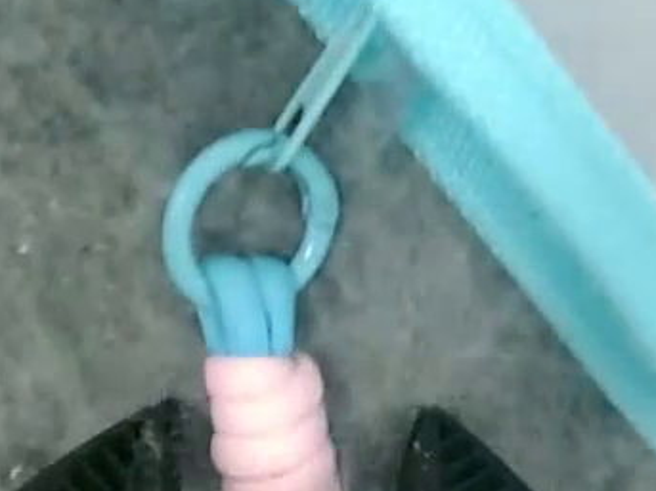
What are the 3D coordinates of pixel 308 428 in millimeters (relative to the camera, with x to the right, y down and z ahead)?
(-2, 23, 106)

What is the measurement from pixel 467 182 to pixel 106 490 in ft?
0.192

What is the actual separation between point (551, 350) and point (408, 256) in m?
0.025

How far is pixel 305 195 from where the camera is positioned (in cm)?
11.0

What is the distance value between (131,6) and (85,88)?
11 mm

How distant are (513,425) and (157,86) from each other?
67mm

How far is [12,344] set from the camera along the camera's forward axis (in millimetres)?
109

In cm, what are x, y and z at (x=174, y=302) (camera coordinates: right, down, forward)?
(-2.0, 0.7, 11.1)

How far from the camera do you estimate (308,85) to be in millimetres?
108

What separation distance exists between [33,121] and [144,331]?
30 mm

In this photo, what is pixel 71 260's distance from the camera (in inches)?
4.25

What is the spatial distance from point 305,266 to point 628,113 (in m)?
0.046

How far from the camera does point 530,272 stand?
0.374 feet

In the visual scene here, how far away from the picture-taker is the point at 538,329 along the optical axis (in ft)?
0.394

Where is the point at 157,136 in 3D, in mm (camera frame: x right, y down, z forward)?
(-21, -14, 107)

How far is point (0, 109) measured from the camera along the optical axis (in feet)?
0.340

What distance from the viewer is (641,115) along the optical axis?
0.117 meters

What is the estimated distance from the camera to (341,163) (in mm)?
111
